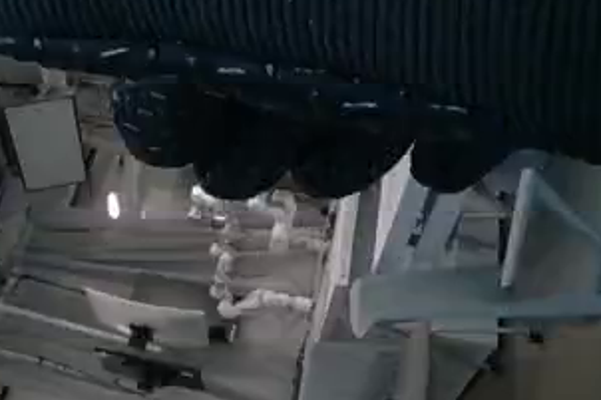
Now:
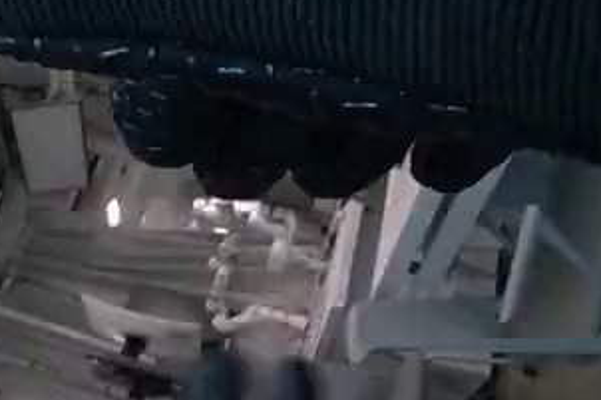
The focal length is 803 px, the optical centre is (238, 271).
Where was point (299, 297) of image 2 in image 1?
[303, 279]
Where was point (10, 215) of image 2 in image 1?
[10, 214]
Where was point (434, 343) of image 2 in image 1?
[439, 312]
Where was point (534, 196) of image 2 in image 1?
[529, 161]
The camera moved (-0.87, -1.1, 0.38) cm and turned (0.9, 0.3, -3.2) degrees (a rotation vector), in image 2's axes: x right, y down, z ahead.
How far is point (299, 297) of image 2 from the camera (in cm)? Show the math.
In image 1: (303, 279)
Lens distortion: small
Without the rotation = (303, 279) rotated by (-0.9, -0.3, 3.2) degrees = (298, 295)
Shift in y = 295 - 297 = -2 px, too small to triangulate
Depth: about 450.6 cm
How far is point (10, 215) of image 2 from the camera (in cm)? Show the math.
In image 1: (10, 214)
Lens distortion: small
Without the rotation = (10, 214) rotated by (-0.9, -0.3, 3.2) degrees = (9, 214)
Shift in x = 9 - 10 = -1 px, too small to triangulate
Depth: about 503.3 cm
